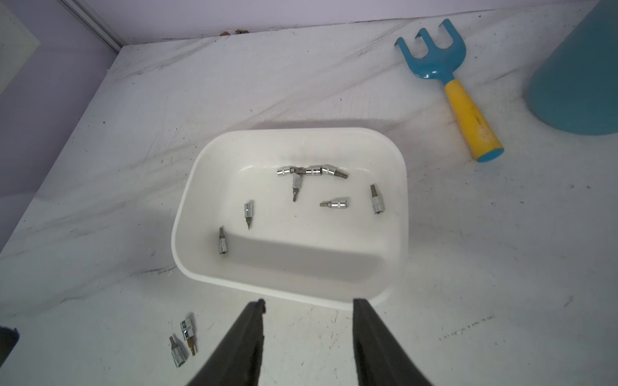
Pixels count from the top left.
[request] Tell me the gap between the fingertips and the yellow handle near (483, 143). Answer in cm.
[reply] 25.6
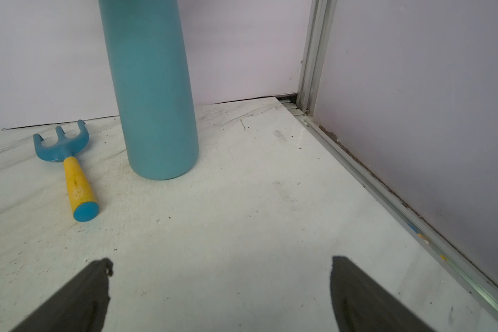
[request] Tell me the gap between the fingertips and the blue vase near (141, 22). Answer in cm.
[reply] 20.3
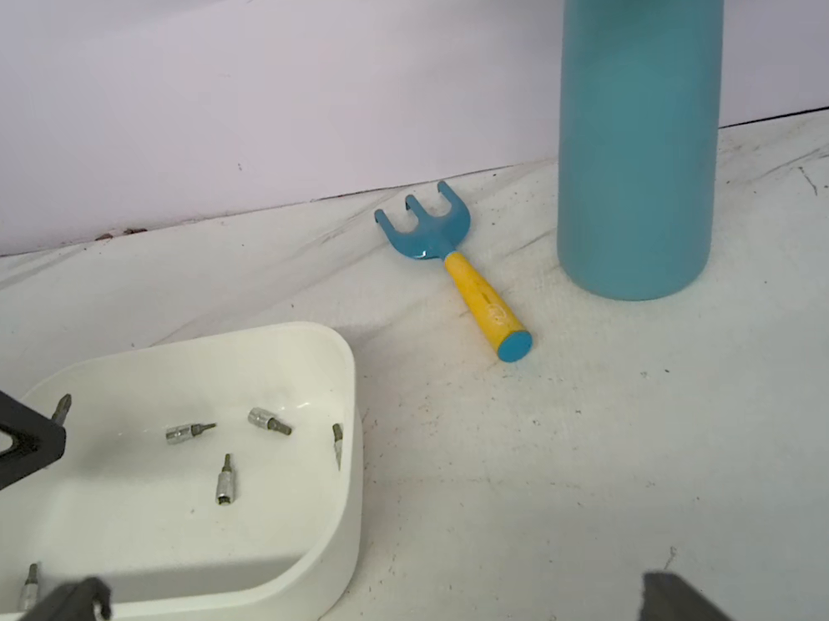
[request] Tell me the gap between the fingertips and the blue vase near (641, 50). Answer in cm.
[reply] 29.2
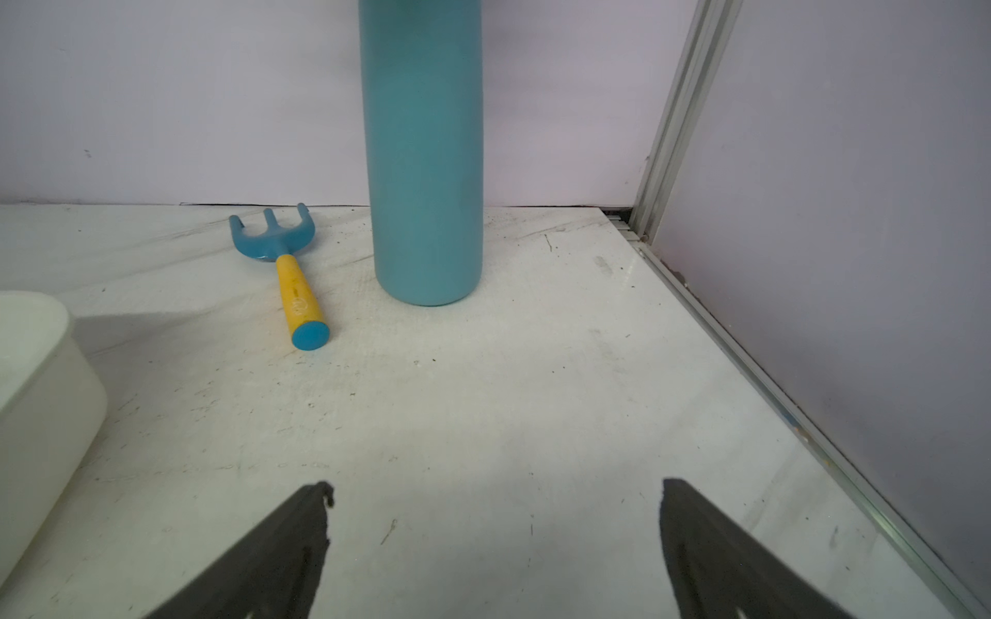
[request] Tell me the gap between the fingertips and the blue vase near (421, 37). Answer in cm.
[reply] 22.1
